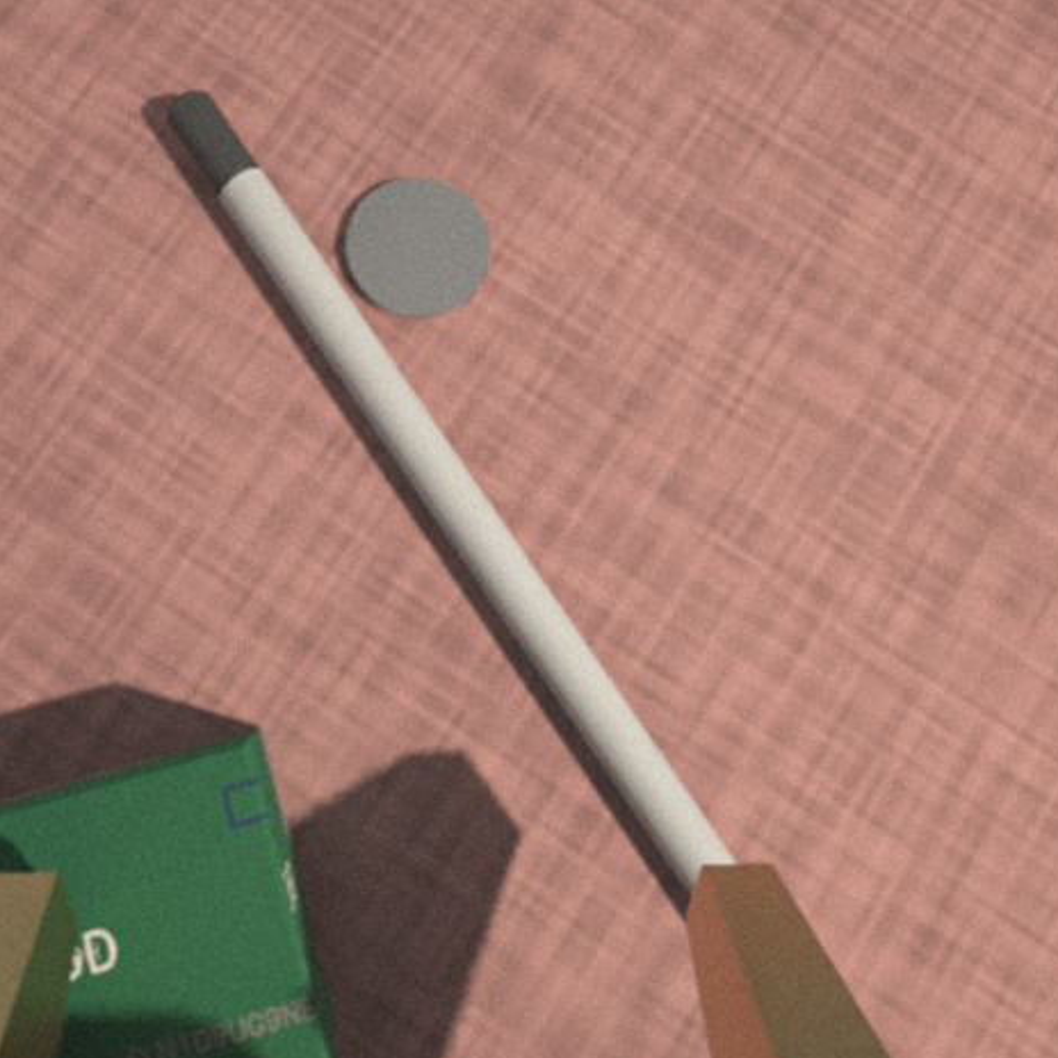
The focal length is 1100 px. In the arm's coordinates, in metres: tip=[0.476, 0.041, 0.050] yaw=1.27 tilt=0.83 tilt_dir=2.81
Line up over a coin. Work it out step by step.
Coin: at (418, 247)
Where the gripper would land if lowered vertically: (373, 849)
Error right in the image ≈ 0.006 m
Error up in the image ≈ 0.081 m
Image right, in the arm's axes = (cos(yaw), sin(yaw)) = (cos(1.27), sin(1.27)) = (0.296, 0.955)
Image up, in the arm's axes = (-sin(yaw), cos(yaw)) = (-0.955, 0.296)
Move = error right × image right + error up × image up = 0.006 × (0.296, 0.955) + 0.081 × (-0.955, 0.296) = (-0.076, 0.030) m
Target = tip + move = (0.476, 0.041) + (-0.076, 0.030) = (0.400, 0.071) m
Distance to move = √((-0.076)² + 0.030²) = 0.082 m
Already lined up (within 0.02 m)? 0.082 ≥ 0.02, so no
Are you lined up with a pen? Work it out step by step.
Pen: at (450, 491)
Where the gripper would land if lowered vertically: (373, 849)
Error right in the image ≈ 0.010 m
Error up in the image ≈ 0.046 m
Image right, in the arm's axes = (cos(yaw), sin(yaw)) = (cos(1.27), sin(1.27)) = (0.296, 0.955)
Image up, in the arm's axes = (-sin(yaw), cos(yaw)) = (-0.955, 0.296)
Move = error right × image right + error up × image up = 0.010 × (0.296, 0.955) + 0.046 × (-0.955, 0.296) = (-0.041, 0.023) m
Target = tip + move = (0.476, 0.041) + (-0.041, 0.023) = (0.435, 0.064) m
Distance to move = √((-0.041)² + 0.023²) = 0.047 m
Lined up (within 0.02 m)? 0.047 ≥ 0.02, so no
